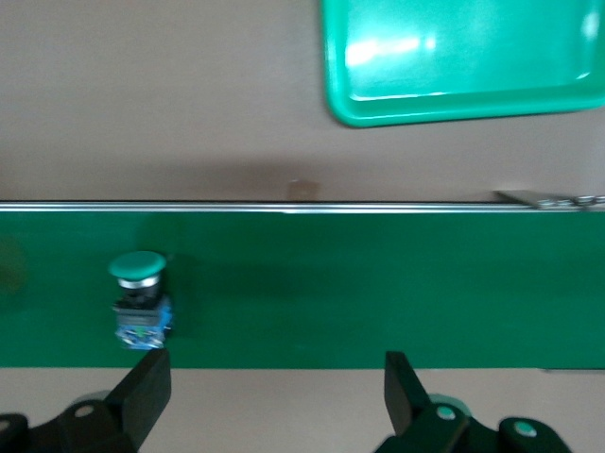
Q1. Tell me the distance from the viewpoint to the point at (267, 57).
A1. 31.6cm

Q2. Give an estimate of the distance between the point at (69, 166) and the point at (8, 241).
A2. 8.8cm

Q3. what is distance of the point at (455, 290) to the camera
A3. 30.9cm

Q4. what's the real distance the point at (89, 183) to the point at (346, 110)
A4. 25.3cm

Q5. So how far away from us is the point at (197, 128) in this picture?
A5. 33.5cm

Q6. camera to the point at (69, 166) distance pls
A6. 34.5cm

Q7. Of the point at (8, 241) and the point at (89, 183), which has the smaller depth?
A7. The point at (8, 241)

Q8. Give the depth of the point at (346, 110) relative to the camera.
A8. 30.6cm

